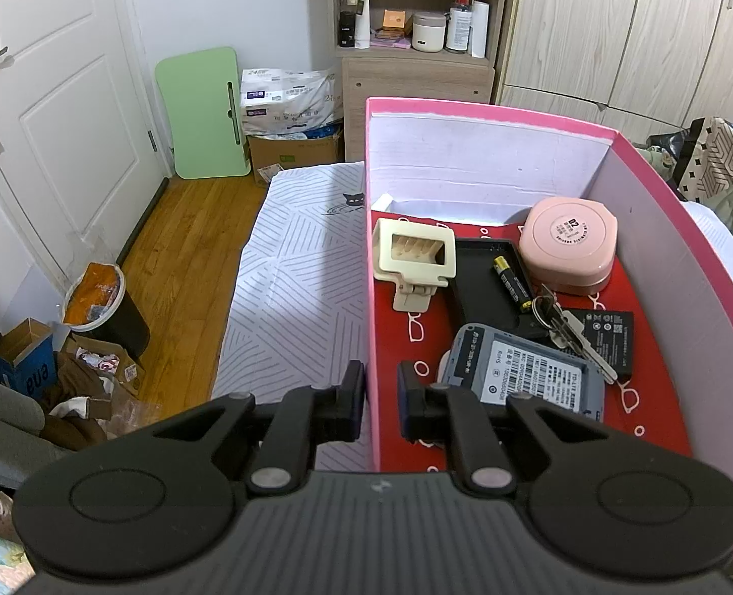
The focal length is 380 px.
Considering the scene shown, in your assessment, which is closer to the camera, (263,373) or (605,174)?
(263,373)

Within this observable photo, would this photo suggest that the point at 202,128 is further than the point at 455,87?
Yes

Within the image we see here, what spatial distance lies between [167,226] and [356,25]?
1.059 meters

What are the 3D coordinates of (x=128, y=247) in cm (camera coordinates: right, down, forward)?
(-96.0, -19.2, 129.7)

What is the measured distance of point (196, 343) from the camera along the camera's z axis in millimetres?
1076

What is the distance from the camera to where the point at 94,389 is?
2.690 ft

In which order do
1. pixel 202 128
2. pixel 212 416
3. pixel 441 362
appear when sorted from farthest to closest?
1. pixel 202 128
2. pixel 441 362
3. pixel 212 416

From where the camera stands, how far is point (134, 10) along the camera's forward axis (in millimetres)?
963

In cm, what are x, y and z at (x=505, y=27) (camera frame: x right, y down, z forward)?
(38.8, -75.7, 81.0)

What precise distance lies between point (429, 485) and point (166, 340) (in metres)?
1.214

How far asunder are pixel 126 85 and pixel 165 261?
755 millimetres

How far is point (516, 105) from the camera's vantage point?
98.1 cm

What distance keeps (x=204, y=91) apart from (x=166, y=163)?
1.371 ft

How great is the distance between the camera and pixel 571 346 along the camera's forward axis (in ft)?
0.722

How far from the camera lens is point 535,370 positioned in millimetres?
196

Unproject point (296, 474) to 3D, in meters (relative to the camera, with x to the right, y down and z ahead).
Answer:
(-0.013, 0.032, 0.062)

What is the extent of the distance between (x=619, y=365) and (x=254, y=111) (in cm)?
127.0

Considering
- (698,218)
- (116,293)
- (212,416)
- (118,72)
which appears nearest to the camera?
(212,416)

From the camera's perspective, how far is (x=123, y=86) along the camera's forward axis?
3.589 feet

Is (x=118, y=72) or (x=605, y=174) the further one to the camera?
(x=118, y=72)

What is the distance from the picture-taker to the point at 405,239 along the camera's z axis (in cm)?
23.1

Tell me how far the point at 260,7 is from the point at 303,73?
1.131 feet

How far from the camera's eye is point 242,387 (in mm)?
230
